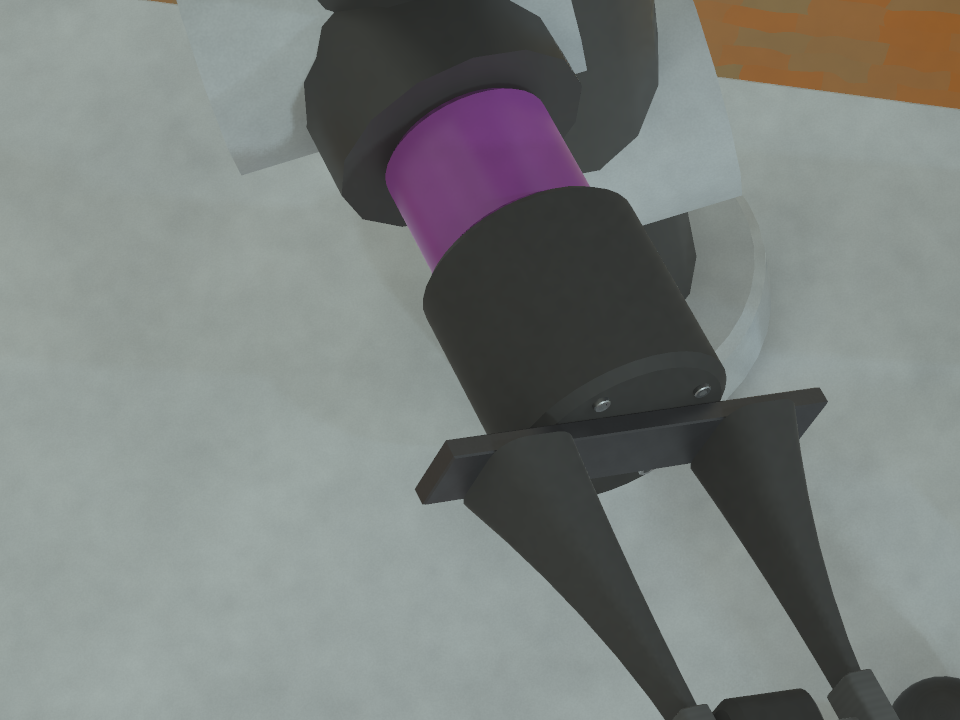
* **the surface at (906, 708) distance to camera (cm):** 107.8
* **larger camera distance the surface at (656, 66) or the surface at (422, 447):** surface at (422, 447)
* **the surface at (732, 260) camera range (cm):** 118.6
